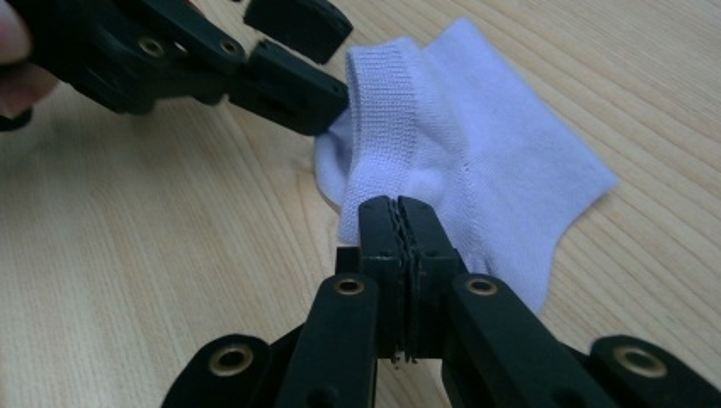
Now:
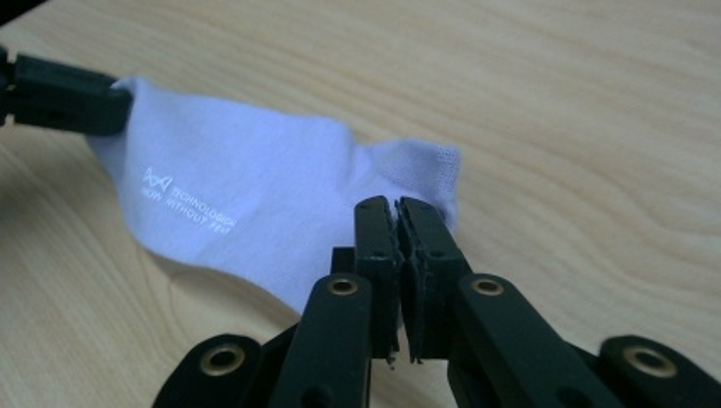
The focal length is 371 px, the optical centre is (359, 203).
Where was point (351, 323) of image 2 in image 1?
on the gripper
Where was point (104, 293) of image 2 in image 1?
[258, 213]
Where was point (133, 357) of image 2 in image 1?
[284, 294]
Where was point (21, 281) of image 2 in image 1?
[175, 174]
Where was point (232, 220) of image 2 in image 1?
[425, 178]
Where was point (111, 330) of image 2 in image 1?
[262, 256]
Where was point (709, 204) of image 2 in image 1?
out of view
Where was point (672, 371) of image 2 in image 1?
on the gripper
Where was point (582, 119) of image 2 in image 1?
out of view
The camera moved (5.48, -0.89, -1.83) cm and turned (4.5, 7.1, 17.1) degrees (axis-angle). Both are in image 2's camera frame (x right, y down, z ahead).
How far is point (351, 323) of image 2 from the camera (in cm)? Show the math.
In image 1: it moves with the camera, so can't triangulate
Depth by eye ≈ 6.0 cm
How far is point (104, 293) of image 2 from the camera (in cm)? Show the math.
In image 1: (258, 213)
Lens distortion: small
Corrected for the turn = (258, 213) rotated by (-4.5, -7.1, -17.1) degrees = (219, 281)
Shift in x = 219 - 104 = 115 px
Pixels from centre = 219 - 359 = -140 px
Depth = (focal length · move right - pixels from centre · move ahead) / shift = (371 · 5.48 - (-140) · (-1.83)) / 115 = (2033.08 - 256.2) / 115 = 1776.88 / 115 = 15.5 cm
